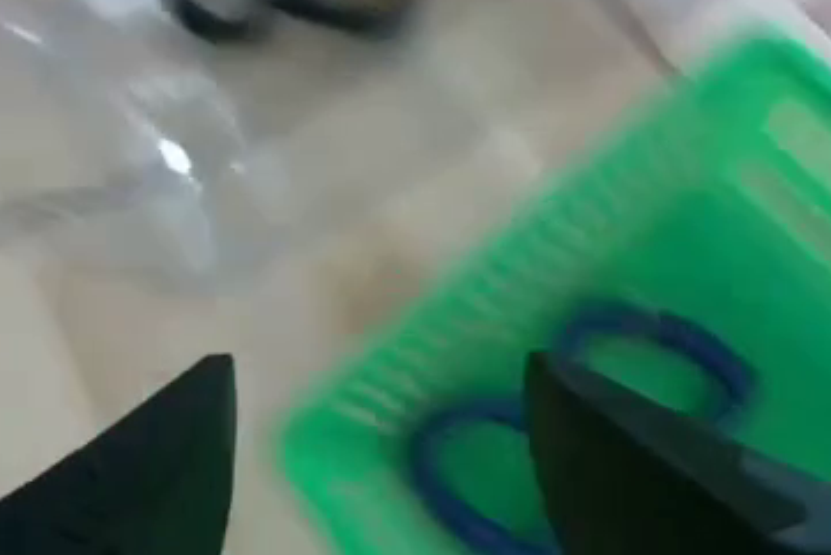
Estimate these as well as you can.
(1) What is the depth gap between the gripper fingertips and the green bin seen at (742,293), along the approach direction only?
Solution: 3.8 in
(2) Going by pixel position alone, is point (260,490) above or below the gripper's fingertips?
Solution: below
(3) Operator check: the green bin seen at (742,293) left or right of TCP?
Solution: right
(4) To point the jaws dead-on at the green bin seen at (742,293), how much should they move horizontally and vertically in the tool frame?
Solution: right by 4.2 in and down by 1.0 in
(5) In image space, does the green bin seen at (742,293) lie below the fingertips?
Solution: no
